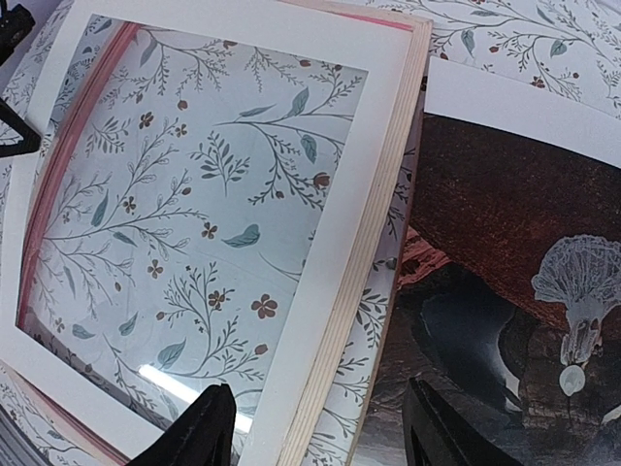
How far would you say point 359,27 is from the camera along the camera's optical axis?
0.788ft

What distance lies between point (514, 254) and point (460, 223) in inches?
1.73

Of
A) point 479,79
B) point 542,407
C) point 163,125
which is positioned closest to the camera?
point 542,407

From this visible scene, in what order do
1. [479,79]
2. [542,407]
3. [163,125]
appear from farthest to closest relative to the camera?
[163,125] > [479,79] > [542,407]

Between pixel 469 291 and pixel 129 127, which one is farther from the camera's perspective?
pixel 129 127

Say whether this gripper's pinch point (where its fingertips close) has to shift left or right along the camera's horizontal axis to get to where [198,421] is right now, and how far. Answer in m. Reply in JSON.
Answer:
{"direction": "left", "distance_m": 0.029}

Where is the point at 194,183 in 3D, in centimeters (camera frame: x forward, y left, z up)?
(24.2, 9.1, 3.7)

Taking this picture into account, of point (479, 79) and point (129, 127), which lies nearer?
point (479, 79)

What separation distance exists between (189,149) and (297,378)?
190 mm

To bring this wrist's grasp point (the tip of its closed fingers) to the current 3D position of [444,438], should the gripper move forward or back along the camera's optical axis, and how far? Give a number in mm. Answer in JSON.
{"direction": "back", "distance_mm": 33}

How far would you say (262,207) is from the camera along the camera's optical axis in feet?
0.750

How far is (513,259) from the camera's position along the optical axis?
0.191 m

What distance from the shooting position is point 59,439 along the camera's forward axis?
0.726ft

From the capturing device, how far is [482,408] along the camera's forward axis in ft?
0.578

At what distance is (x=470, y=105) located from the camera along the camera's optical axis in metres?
0.208

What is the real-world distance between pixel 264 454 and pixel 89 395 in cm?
16.7

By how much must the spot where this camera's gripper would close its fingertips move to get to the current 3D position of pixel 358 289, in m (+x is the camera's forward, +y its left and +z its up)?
(0.096, -0.025, 0.018)

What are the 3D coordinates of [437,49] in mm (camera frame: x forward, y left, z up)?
(232, -103, 150)

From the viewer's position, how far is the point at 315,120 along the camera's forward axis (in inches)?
9.24

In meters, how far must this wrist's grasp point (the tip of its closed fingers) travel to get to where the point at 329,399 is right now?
0.120

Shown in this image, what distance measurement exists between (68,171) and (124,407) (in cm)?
23.3

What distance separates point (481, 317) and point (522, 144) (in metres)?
0.127

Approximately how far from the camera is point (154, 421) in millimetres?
212

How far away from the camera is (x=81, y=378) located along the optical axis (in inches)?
8.97

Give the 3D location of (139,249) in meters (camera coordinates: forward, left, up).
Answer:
(0.239, 0.138, -0.015)

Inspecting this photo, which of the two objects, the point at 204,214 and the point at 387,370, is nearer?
the point at 387,370

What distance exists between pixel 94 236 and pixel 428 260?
10.67 inches
